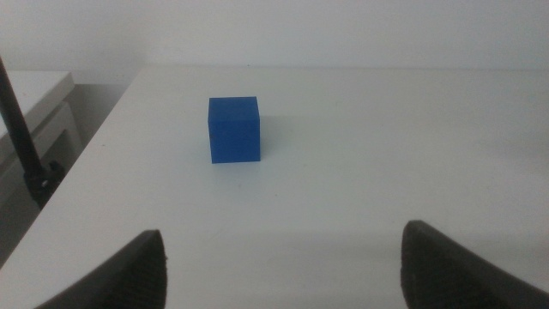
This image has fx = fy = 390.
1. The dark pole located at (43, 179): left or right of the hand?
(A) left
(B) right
(A) left
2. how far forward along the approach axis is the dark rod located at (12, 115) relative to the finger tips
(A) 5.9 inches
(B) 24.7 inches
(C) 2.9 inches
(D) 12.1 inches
(D) 12.1 inches
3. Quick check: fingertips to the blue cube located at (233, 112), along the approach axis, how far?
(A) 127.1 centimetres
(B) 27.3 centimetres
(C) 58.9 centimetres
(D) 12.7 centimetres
(B) 27.3 centimetres
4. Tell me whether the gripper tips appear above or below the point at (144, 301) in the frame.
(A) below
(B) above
(B) above
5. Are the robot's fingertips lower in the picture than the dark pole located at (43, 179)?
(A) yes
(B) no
(A) yes
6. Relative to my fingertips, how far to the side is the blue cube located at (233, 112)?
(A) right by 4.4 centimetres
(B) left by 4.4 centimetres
(B) left by 4.4 centimetres
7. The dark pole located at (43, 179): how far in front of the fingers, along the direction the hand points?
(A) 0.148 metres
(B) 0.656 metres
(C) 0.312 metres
(C) 0.312 metres
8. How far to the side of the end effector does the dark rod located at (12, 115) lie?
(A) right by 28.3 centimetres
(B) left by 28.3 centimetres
(B) left by 28.3 centimetres
